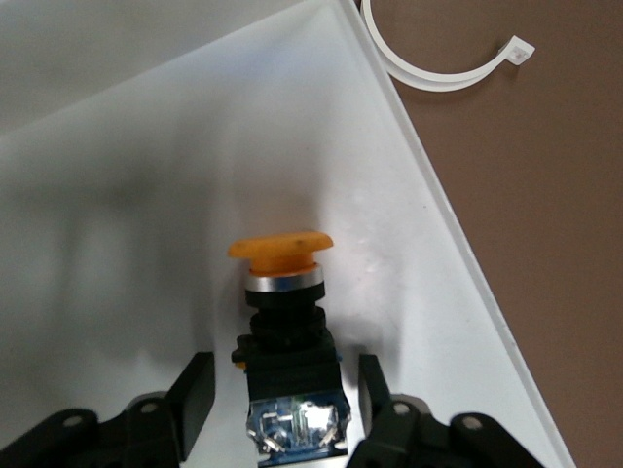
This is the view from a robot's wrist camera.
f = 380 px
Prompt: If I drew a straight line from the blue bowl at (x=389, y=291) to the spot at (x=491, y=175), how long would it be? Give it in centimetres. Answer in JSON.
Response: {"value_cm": null}

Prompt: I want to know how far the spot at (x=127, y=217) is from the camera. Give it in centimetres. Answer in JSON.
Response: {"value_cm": 15.7}

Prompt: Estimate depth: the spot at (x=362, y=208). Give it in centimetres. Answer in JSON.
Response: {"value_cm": 16.2}

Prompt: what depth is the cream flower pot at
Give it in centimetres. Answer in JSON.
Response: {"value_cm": null}

